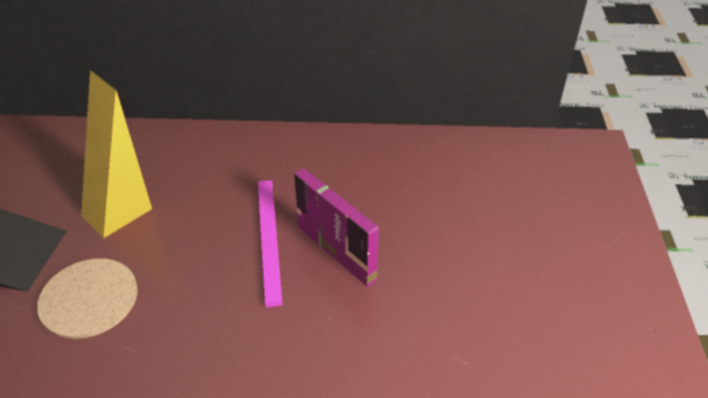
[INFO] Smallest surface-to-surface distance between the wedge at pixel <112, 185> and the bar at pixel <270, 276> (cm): 11.9 centimetres
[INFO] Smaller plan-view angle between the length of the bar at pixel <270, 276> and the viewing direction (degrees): 8°
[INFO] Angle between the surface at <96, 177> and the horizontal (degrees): 69°
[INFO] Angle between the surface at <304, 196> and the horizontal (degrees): 90°
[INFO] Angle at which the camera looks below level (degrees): 45°
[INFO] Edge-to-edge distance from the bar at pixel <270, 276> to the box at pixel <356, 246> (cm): 2.4 centimetres
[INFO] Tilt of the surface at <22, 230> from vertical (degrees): 73°
